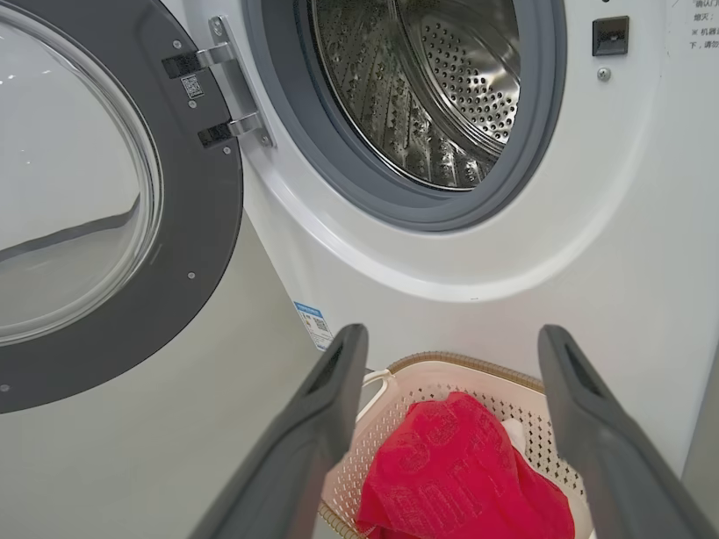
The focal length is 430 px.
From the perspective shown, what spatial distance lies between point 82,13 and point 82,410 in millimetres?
739

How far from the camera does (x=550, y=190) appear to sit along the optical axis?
0.34 metres

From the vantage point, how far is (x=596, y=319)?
0.35 m

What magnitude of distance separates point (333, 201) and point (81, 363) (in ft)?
1.07

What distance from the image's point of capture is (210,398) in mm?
826

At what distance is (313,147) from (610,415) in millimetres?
486

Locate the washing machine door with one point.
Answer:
(18,180)

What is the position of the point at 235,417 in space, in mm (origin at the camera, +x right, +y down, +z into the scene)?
(-206, 251, 765)

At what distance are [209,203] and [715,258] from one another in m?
0.50

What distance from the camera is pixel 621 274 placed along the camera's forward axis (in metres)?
0.32

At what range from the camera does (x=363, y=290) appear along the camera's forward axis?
0.58 metres

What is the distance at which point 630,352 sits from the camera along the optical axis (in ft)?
1.14

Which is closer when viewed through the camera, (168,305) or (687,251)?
(687,251)

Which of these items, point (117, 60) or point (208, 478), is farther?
point (208, 478)

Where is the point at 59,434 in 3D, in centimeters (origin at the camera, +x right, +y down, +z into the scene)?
(-54.6, 30.4, 87.1)

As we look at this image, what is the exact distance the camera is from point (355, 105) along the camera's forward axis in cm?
57.0

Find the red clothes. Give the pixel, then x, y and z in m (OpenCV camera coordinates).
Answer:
[449, 487], at (0.089, 0.222, 0.419)

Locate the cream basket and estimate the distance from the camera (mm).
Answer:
[484,381], 494 mm

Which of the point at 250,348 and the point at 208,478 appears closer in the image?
the point at 208,478

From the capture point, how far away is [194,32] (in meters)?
0.51
